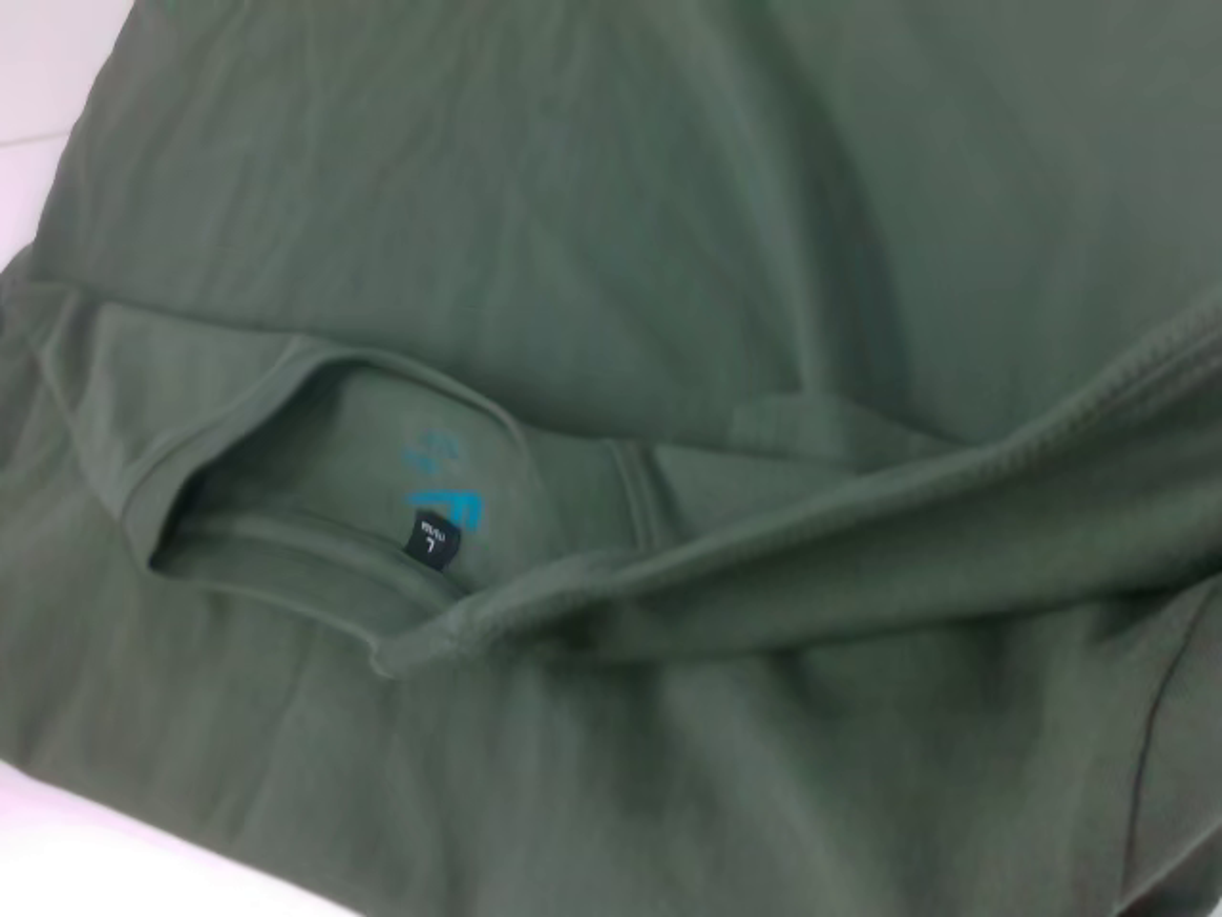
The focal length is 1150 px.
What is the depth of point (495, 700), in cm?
30.3
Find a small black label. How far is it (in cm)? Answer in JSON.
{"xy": [434, 539], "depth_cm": 33.4}
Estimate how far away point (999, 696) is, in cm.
24.4
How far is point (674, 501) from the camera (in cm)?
30.1
